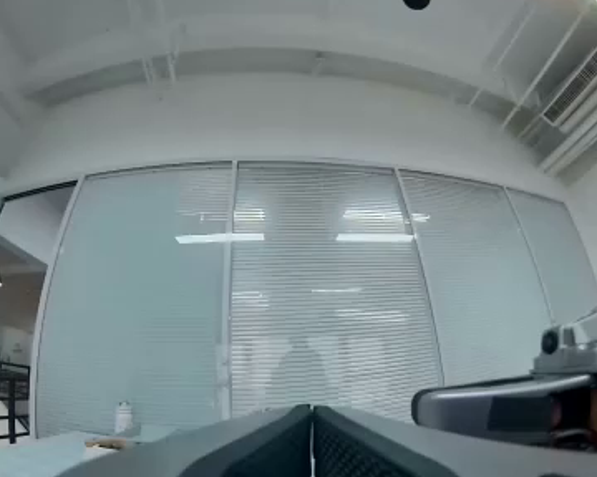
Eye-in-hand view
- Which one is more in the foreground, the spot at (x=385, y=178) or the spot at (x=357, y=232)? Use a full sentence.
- Between the spot at (x=385, y=178) and the spot at (x=357, y=232), the lens is nearest to the spot at (x=357, y=232).
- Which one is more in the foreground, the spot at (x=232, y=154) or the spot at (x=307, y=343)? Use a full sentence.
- Between the spot at (x=232, y=154) and the spot at (x=307, y=343), the lens is nearest to the spot at (x=307, y=343).
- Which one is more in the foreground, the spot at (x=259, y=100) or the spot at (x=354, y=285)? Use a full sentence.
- Between the spot at (x=259, y=100) and the spot at (x=354, y=285), the lens is nearest to the spot at (x=354, y=285).
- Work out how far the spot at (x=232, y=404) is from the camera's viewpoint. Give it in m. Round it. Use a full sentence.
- From where the picture was taken, the spot at (x=232, y=404) is about 0.9 m away.
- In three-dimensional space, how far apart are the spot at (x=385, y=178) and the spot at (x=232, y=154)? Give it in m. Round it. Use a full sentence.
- The distance from the spot at (x=385, y=178) to the spot at (x=232, y=154) is 1.0 m.
